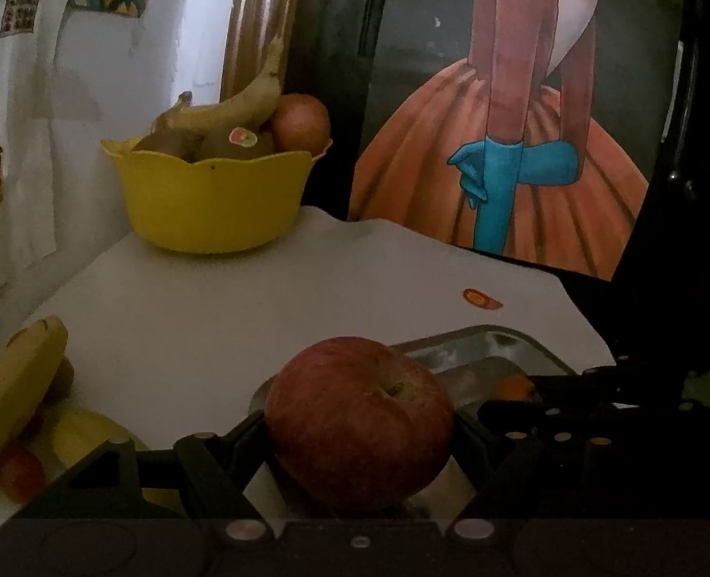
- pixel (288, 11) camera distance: 36.8 cm.
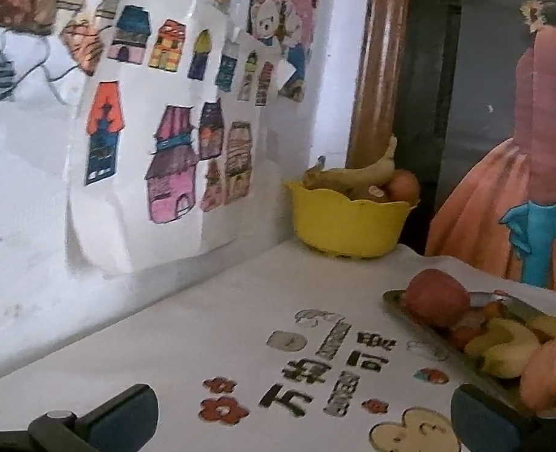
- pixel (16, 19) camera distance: 23.2 cm.
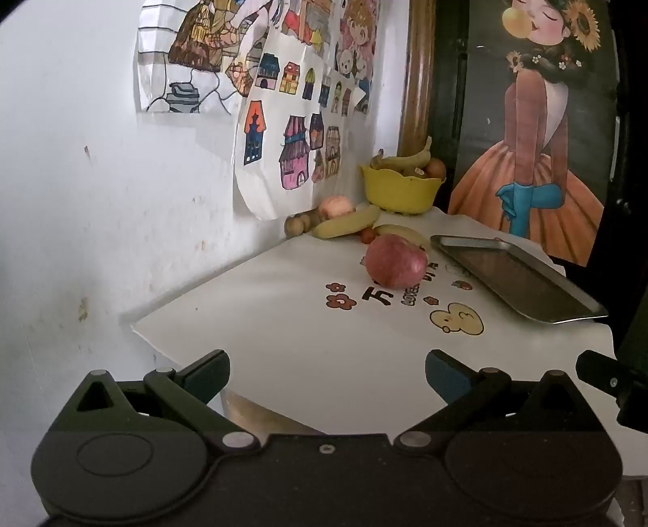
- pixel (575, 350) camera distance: 25.2 cm.
